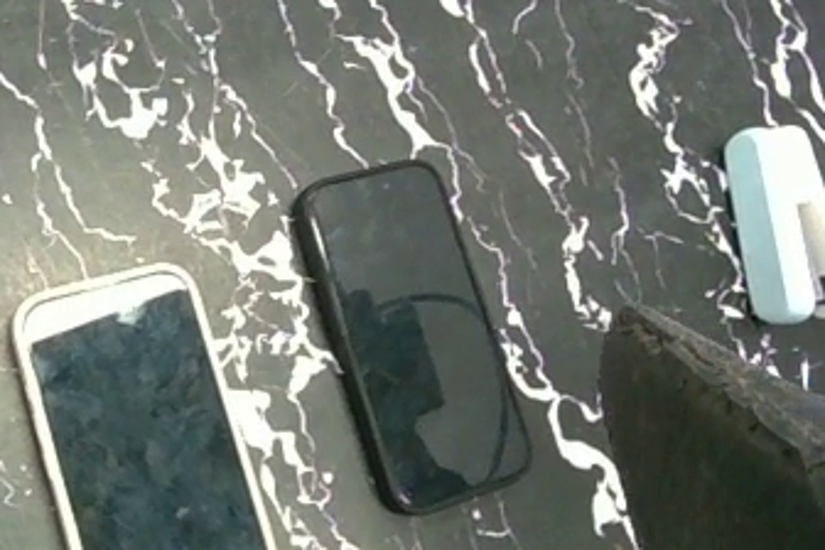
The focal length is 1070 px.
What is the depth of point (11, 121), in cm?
43.7
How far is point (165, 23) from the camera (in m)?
0.477
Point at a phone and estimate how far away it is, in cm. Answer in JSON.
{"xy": [168, 531], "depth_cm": 40.3}
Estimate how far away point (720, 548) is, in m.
0.106
